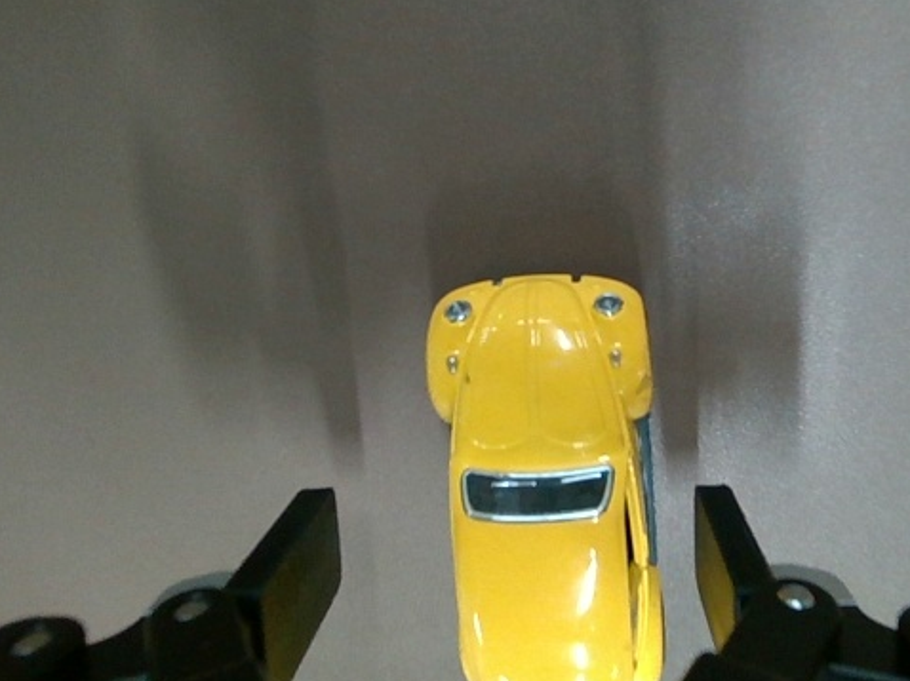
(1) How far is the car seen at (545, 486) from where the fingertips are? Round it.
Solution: 4 centimetres
